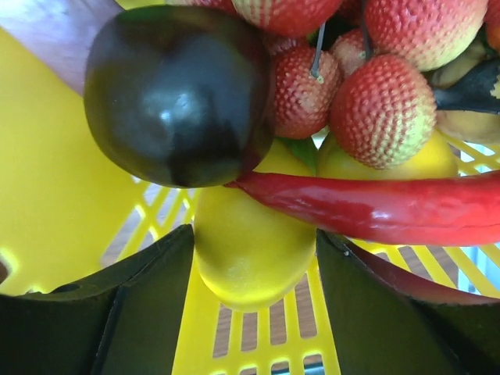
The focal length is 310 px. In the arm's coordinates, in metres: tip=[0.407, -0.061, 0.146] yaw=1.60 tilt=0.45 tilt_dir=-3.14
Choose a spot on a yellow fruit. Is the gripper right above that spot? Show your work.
Yellow fruit: at (250, 266)
Going straight down, the gripper lands at: (253, 229)
Error right in the image ≈ -0.001 m
Error up in the image ≈ -0.002 m
Image right, in the arm's axes = (cos(yaw), sin(yaw)) = (cos(1.60), sin(1.60)) = (-0.029, 1.000)
Image up, in the arm's axes = (-sin(yaw), cos(yaw)) = (-1.000, -0.029)
Move = error right × image right + error up × image up = -0.001 × (-0.029, 1.000) + (-0.002) × (-1.000, -0.029) = (0.002, -0.001) m
Target = tip + move = (0.407, -0.061) + (0.002, -0.001) = (0.409, -0.062) m
Length of the move = √(0.002² + (-0.001)²) = 0.002 m
Lined up (within 0.02 m)? 0.002 < 0.02, so yes
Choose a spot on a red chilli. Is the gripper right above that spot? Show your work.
Red chilli: at (376, 206)
Going straight down, the gripper lands at: (253, 229)
Error right in the image ≈ 0.038 m
Error up in the image ≈ 0.035 m
Image right, in the arm's axes = (cos(yaw), sin(yaw)) = (cos(1.60), sin(1.60)) = (-0.029, 1.000)
Image up, in the arm's axes = (-sin(yaw), cos(yaw)) = (-1.000, -0.029)
Move = error right × image right + error up × image up = 0.038 × (-0.029, 1.000) + 0.035 × (-1.000, -0.029) = (-0.036, 0.037) m
Target = tip + move = (0.407, -0.061) + (-0.036, 0.037) = (0.371, -0.024) m
Length of the move = √((-0.036)² + 0.037²) = 0.052 m
Lined up (within 0.02 m)? 0.052 ≥ 0.02, so no
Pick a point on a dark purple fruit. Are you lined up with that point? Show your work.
Dark purple fruit: at (176, 94)
Going straight down, the gripper lands at: (253, 229)
Error right in the image ≈ -0.019 m
Error up in the image ≈ 0.069 m
Image right, in the arm's axes = (cos(yaw), sin(yaw)) = (cos(1.60), sin(1.60)) = (-0.029, 1.000)
Image up, in the arm's axes = (-sin(yaw), cos(yaw)) = (-1.000, -0.029)
Move = error right × image right + error up × image up = -0.019 × (-0.029, 1.000) + 0.069 × (-1.000, -0.029) = (-0.068, -0.021) m
Target = tip + move = (0.407, -0.061) + (-0.068, -0.021) = (0.339, -0.082) m
Length of the move = √((-0.068)² + (-0.021)²) = 0.071 m
Lined up (within 0.02 m)? 0.071 ≥ 0.02, so no
